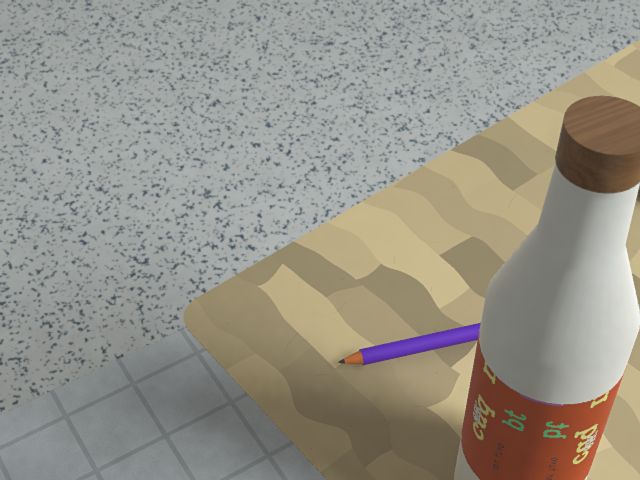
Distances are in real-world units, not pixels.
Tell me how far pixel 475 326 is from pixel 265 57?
61.16 inches

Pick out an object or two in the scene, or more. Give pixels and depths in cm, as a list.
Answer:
- bottle (560, 312): 37.7 cm

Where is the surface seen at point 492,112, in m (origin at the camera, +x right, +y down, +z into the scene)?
(0.322, -0.238, 1.934)

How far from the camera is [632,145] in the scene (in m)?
0.33

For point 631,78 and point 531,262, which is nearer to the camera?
point 531,262

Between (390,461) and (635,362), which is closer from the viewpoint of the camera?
(390,461)

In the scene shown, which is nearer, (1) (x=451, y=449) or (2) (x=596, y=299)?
(2) (x=596, y=299)

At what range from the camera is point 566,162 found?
34.3cm

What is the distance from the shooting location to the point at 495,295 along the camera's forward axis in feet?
1.32

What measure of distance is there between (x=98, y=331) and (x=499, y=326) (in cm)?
125.1

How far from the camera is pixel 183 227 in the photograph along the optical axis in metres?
1.73

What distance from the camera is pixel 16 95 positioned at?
1971 mm

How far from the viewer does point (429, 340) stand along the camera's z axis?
1.835 ft

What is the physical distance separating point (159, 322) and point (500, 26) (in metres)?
0.99

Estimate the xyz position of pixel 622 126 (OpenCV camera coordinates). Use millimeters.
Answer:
(99, -37, 339)

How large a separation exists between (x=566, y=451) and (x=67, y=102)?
1.67 meters

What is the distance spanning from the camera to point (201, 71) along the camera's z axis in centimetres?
202.1

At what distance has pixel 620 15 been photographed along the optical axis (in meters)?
2.15
